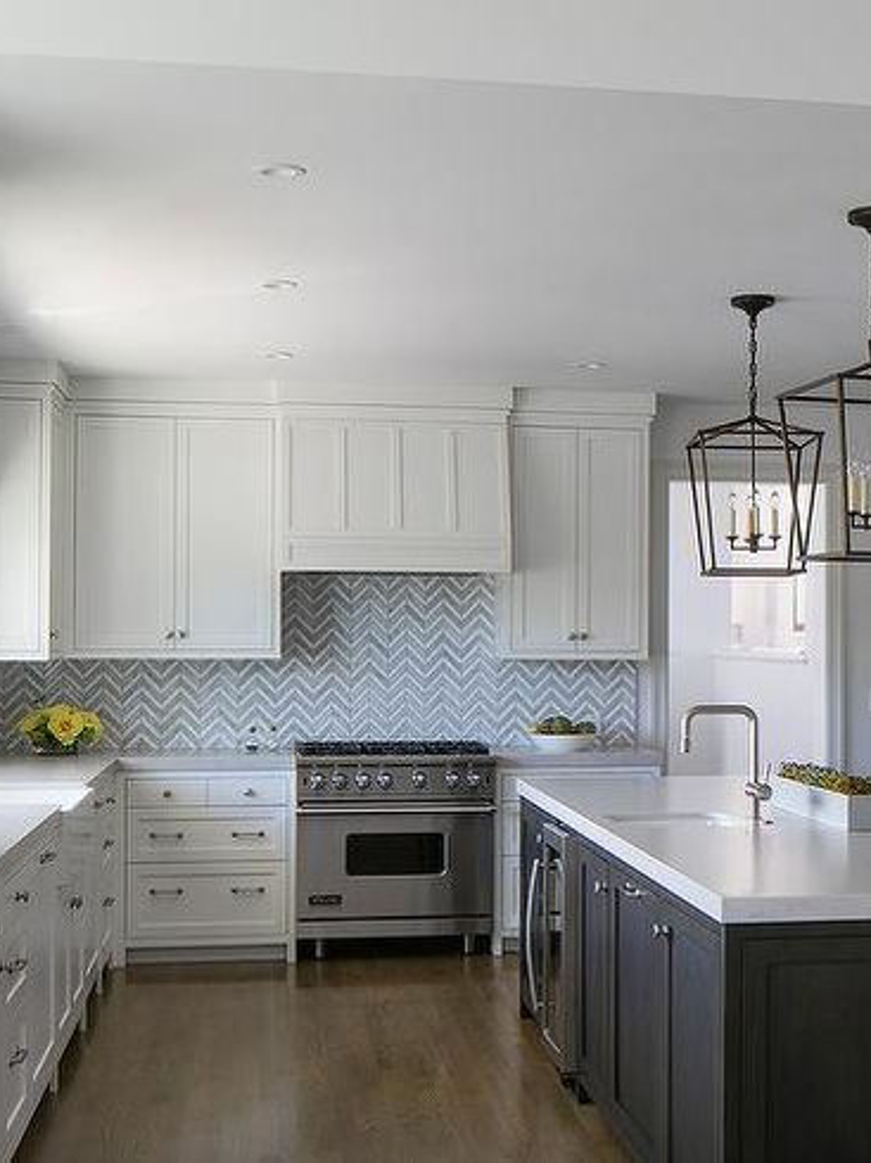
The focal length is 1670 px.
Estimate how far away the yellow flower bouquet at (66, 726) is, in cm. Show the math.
Endpoints: (18, 728), (105, 728)
Real size: about 35.7 cm
Apparent size = 105 - 18 = 87 px
Distance = focal length * real size / apparent size = 1670 * 35.7 / 87 = 685.3 cm
